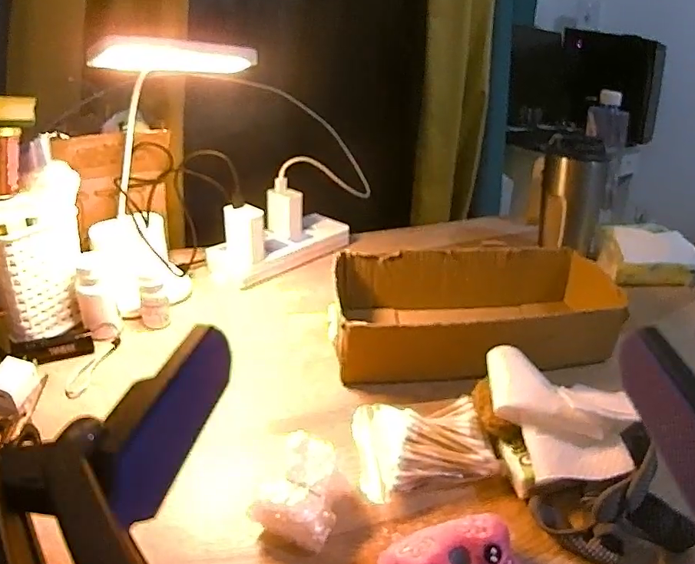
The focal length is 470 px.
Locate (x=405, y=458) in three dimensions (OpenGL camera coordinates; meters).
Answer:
(0.034, -0.117, -0.293)

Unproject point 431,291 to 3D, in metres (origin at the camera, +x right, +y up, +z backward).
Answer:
(0.086, -0.010, -0.480)

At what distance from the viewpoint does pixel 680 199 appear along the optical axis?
178.9cm

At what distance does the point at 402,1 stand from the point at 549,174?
0.79 m

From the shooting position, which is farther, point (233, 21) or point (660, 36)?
point (660, 36)

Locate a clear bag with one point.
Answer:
(416, 443)

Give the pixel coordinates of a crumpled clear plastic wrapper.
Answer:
(297, 493)

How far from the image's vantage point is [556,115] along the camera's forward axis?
1733 mm

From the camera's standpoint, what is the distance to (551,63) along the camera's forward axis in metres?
1.59

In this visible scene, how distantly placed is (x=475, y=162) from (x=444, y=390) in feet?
3.02

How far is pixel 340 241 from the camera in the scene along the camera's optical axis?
2.065 ft

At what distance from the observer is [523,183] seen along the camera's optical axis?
1333 millimetres

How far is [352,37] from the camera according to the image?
105.4 centimetres

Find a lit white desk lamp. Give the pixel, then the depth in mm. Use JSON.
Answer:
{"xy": [170, 59], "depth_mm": 324}

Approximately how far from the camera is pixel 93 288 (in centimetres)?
39.5

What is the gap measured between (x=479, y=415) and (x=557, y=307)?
23.2 centimetres

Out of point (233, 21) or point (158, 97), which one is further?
point (233, 21)

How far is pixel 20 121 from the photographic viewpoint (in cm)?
32.7

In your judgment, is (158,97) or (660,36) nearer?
(158,97)

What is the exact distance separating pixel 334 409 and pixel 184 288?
23.3 centimetres
